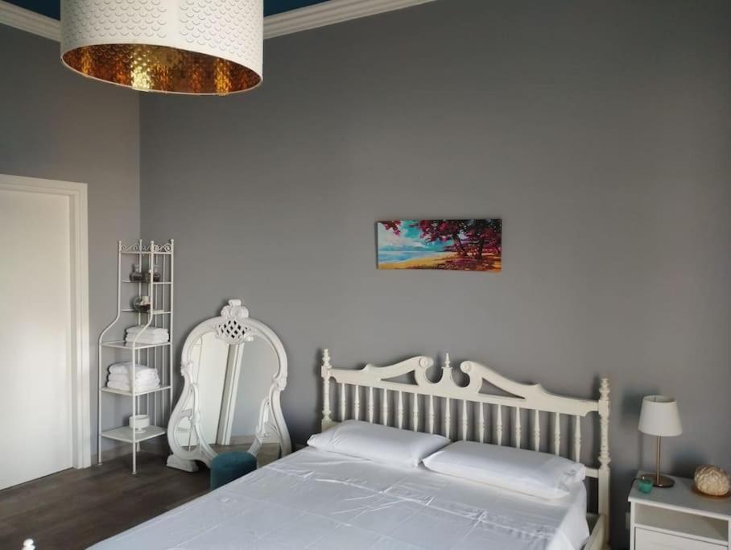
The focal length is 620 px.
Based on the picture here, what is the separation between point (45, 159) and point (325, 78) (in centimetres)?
193

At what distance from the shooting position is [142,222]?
188 inches

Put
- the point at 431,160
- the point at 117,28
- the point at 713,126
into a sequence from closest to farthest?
the point at 117,28 → the point at 713,126 → the point at 431,160

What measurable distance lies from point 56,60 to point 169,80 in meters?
2.73

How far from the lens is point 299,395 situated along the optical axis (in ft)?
13.2

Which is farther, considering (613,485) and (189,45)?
(613,485)

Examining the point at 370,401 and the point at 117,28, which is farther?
the point at 370,401

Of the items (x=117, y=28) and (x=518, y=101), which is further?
(x=518, y=101)

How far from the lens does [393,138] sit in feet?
11.9

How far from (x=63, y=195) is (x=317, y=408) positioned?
7.51 ft

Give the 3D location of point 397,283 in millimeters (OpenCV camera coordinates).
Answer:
(186, 47, 3635)

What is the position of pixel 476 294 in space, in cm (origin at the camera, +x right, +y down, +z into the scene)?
(60, 11, 338)

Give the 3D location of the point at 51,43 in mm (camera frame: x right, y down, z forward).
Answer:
(-2087, -1534, 4129)

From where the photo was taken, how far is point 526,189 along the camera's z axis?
3227 mm

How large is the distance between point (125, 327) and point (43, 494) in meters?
1.27

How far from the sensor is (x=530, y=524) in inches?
97.3

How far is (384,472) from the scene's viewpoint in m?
3.05

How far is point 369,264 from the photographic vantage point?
373 centimetres

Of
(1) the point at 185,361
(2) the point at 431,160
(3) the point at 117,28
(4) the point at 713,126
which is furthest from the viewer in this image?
(1) the point at 185,361

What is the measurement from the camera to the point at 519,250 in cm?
325

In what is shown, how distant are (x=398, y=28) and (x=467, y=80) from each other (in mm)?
553

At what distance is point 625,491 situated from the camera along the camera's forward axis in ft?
9.84

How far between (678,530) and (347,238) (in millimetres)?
2265
